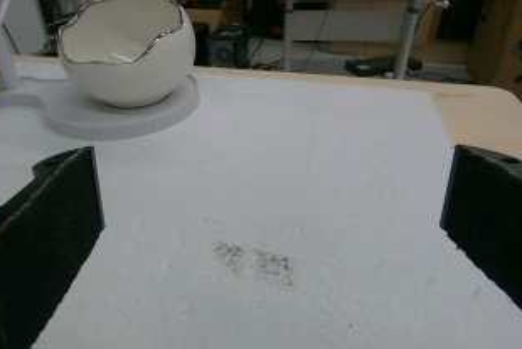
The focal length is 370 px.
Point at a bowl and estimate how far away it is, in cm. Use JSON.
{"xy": [127, 37], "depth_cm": 41.5}
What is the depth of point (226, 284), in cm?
20.9
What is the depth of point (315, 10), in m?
1.806
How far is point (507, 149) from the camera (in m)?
0.355
